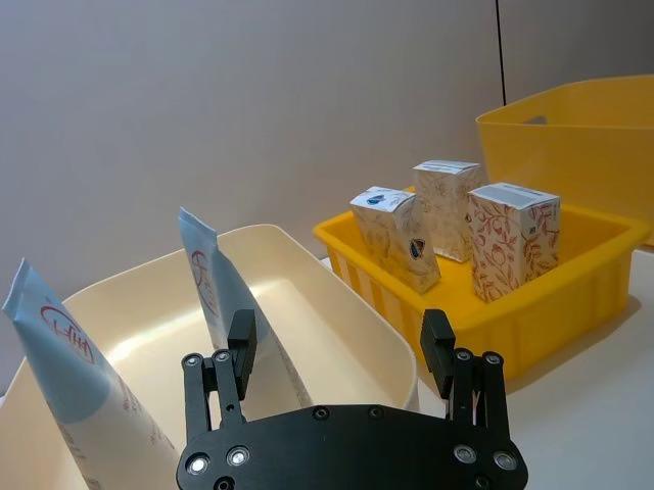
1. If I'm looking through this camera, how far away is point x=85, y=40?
approximately 36.9cm
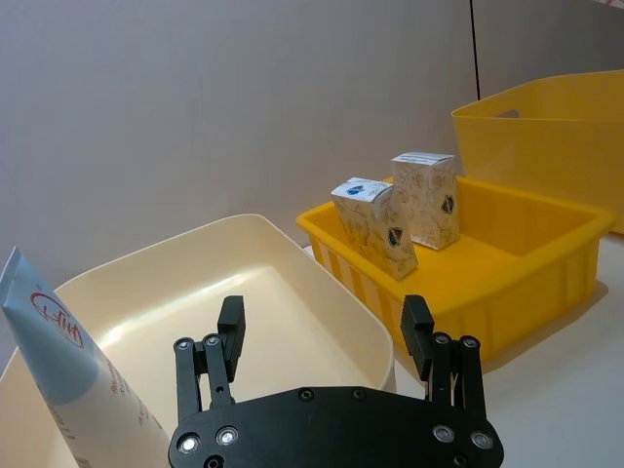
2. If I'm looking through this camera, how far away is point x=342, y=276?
approximately 37.3cm
